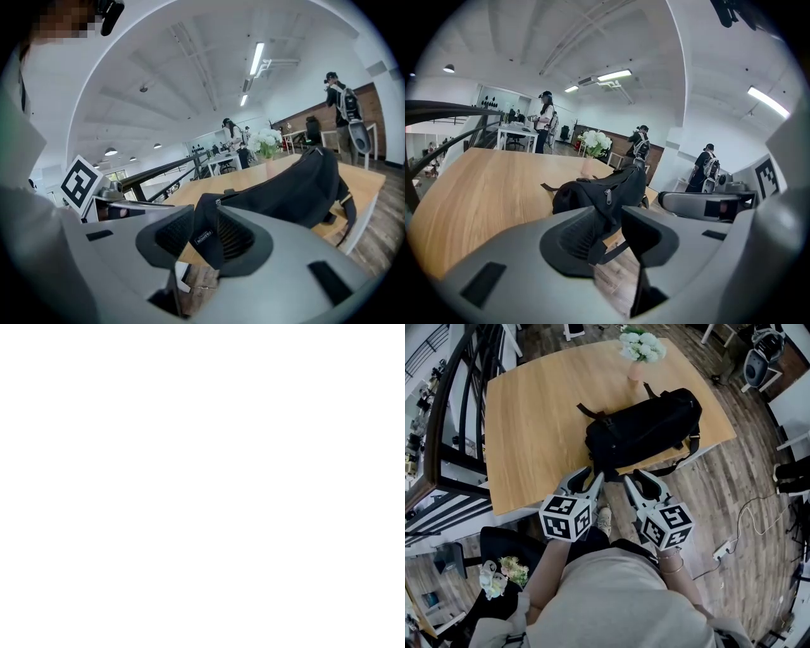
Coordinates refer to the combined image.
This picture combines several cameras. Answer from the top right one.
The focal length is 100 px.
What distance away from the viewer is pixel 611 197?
7.66 inches

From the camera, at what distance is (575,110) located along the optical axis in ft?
17.563

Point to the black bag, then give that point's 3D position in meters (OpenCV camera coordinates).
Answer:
[595,190], at (-0.025, 0.057, 0.182)

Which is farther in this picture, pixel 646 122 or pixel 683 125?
pixel 646 122

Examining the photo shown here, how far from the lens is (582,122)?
5063mm

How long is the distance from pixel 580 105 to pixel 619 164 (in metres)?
4.432

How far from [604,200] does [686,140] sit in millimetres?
3167

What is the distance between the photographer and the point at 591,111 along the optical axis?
4.651 meters

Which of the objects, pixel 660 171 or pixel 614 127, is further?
pixel 614 127

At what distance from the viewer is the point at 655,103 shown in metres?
2.865

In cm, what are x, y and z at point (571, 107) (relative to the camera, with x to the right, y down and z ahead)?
(-221.5, -331.5, 522.2)

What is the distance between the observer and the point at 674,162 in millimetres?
2439

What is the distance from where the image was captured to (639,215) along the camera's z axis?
0.241ft

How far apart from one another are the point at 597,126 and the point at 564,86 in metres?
3.299

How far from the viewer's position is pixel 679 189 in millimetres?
2241

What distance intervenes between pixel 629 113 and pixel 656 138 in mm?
1441

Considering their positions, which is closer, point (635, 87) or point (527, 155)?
point (527, 155)

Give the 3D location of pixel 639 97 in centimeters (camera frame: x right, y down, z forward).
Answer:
(122.2, -244.6, 319.3)
